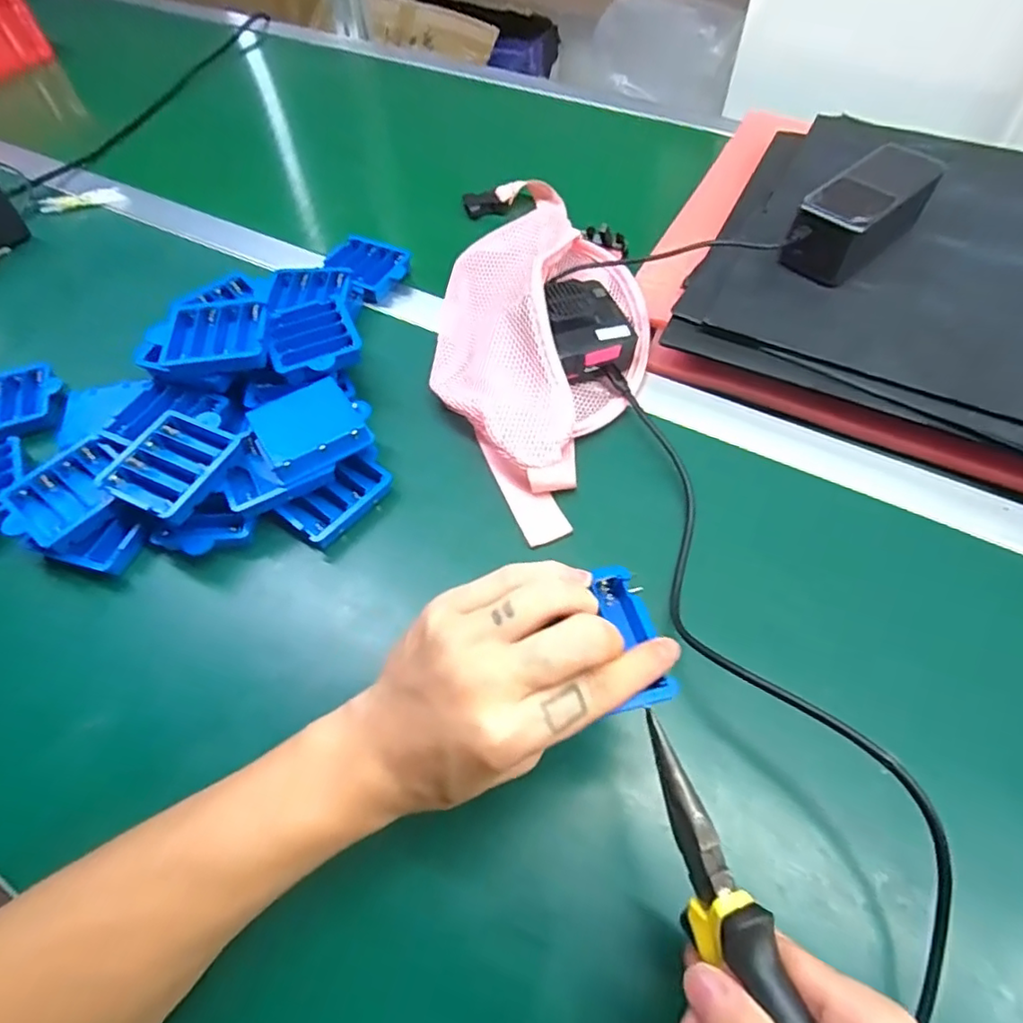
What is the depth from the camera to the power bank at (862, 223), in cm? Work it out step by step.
Edge pixels: (790, 271), (926, 154)
Real size across the view ≈ 13.9 cm
Apparent size = sqrt((926 - 790)^2 + (271 - 154)^2) = 179 px
Focal length ≈ 580 px
Distance = focal length * real size / apparent size = 580 * 13.9 / 179 = 45.0 cm
